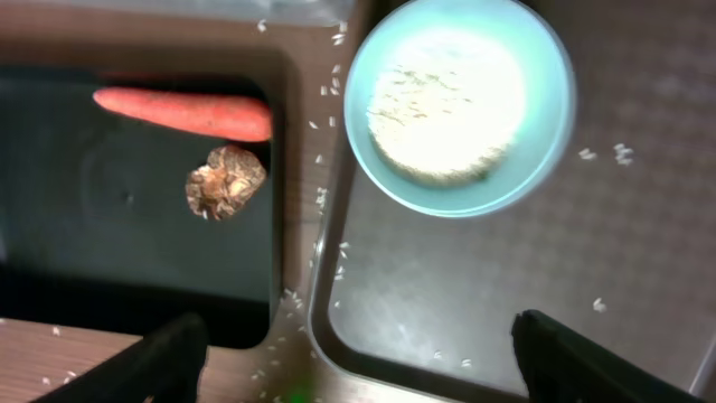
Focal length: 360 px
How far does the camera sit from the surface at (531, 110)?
21.4 cm

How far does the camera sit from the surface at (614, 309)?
25.4 cm

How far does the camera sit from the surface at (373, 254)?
26.8 cm

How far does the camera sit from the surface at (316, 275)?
27.7 cm

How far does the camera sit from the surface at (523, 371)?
9.2 cm

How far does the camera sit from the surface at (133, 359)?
6.7 cm

